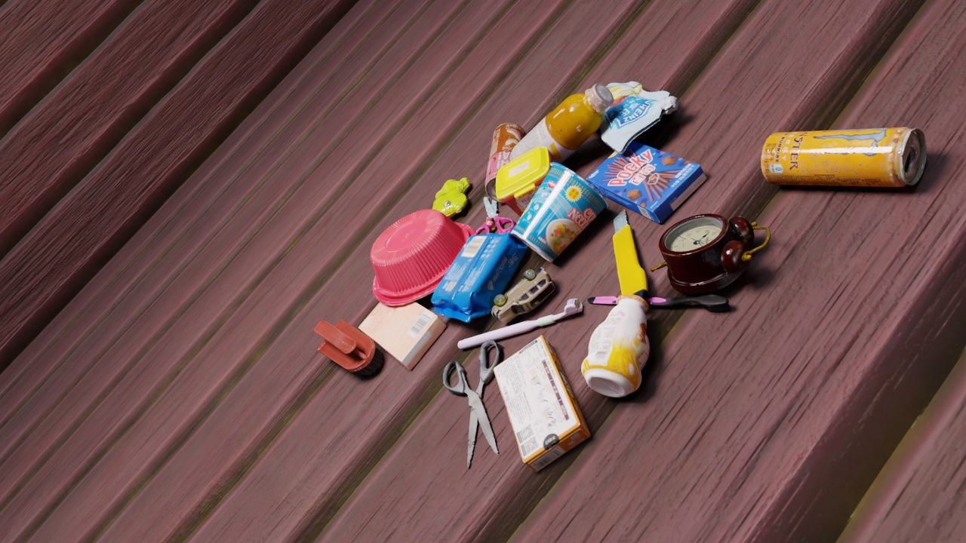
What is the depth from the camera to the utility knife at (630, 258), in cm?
84.7
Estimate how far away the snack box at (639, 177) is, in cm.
91.9
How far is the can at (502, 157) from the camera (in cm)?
113.7
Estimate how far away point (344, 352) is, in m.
1.031
